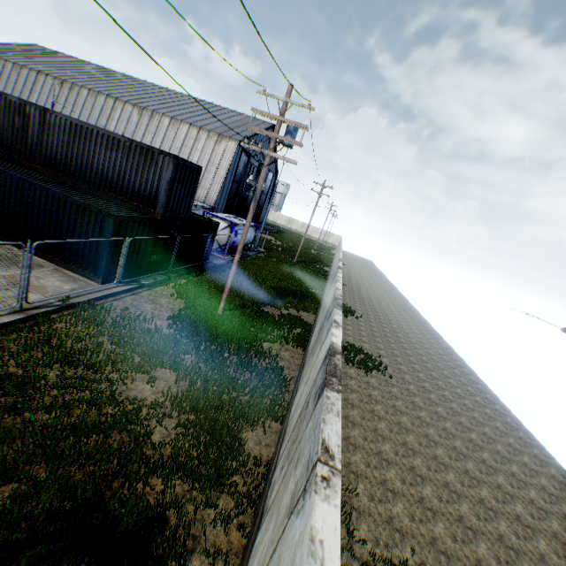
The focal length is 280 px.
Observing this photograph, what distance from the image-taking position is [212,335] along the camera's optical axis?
1091 cm

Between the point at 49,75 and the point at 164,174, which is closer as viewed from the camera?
the point at 164,174

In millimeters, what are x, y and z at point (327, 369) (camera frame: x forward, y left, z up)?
(3961, -625, -1207)

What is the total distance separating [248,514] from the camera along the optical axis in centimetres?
551

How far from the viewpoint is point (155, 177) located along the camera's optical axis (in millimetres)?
13156

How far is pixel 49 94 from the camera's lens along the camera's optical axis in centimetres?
4025

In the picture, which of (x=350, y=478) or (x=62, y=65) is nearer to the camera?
(x=350, y=478)

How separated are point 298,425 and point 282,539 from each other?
2124 millimetres

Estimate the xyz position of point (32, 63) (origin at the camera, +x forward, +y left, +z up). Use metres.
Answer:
(42.88, 37.98, 33.30)

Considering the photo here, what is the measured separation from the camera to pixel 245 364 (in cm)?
988

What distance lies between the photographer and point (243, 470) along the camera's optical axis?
20.6ft

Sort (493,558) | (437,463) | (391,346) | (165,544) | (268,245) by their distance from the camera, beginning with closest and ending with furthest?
(165,544), (493,558), (437,463), (391,346), (268,245)

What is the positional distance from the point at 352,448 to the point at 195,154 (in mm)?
38969

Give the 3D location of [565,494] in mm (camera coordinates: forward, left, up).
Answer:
(9641, -9626, -7215)

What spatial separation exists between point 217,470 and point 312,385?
117 inches

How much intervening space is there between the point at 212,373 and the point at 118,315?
3.97 meters

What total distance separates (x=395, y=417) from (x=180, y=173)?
14.1 meters

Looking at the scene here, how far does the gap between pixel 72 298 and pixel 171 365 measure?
4808 mm

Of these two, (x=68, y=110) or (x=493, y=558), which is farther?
(x=68, y=110)

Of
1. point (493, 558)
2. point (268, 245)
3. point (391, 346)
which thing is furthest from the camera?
point (268, 245)

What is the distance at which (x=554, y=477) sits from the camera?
34.1 feet

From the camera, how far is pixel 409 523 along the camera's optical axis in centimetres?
655

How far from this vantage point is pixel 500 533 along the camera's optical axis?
23.5 feet
